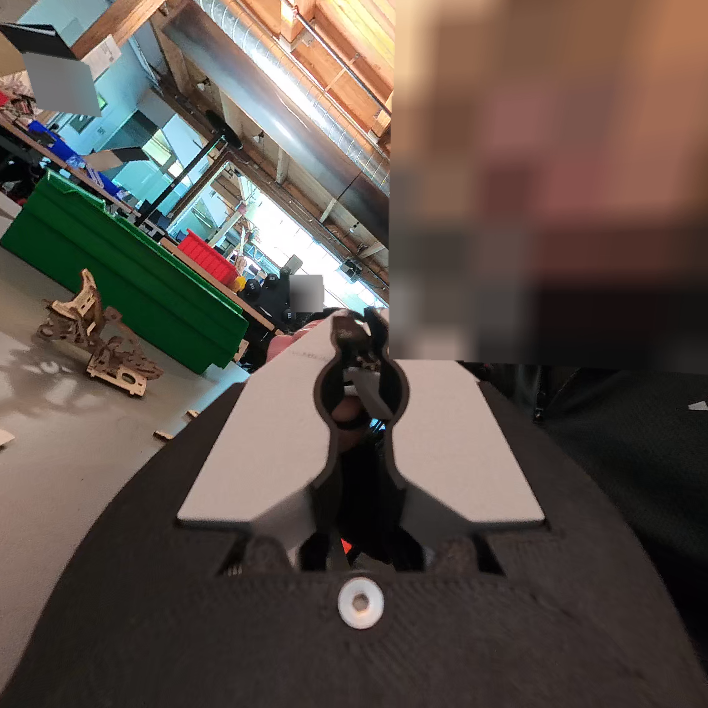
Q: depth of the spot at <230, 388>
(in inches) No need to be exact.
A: Looks like 4 in.
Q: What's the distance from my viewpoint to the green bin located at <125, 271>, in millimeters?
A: It's roughly 462 mm from the lens.
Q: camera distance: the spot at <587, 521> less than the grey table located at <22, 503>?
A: Yes.
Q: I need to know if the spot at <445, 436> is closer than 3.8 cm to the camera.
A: No.
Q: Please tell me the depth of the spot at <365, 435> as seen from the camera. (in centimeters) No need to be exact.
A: 29 cm.
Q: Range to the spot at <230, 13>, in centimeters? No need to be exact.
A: About 336 cm from the camera.
